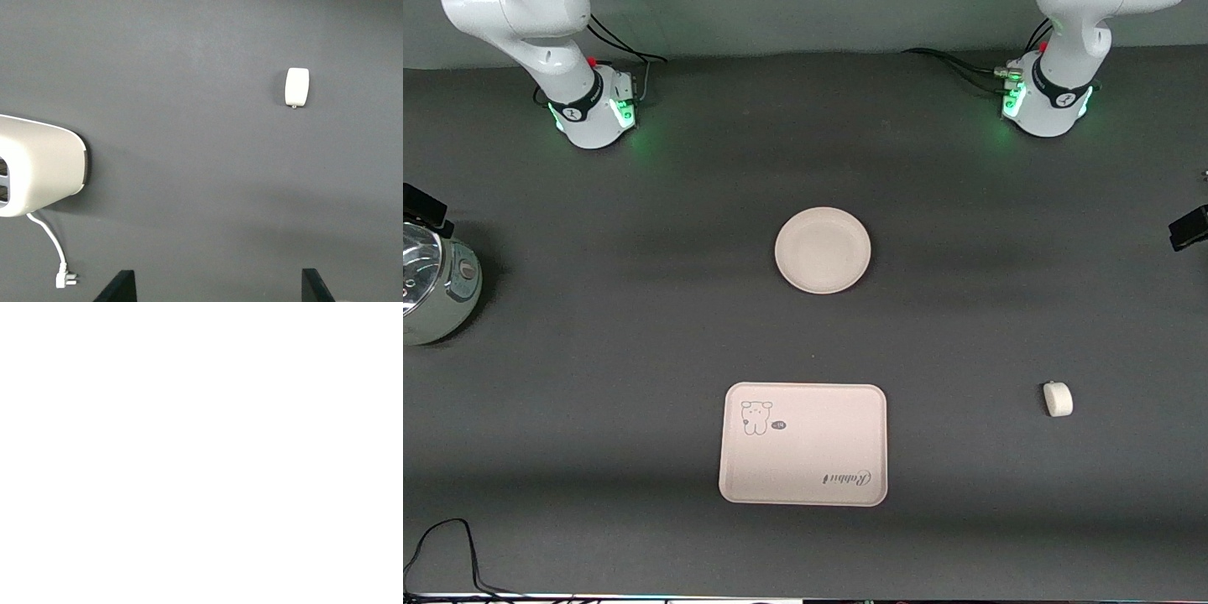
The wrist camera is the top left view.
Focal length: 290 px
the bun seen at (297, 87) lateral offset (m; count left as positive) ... -0.109
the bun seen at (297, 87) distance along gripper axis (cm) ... 33.3
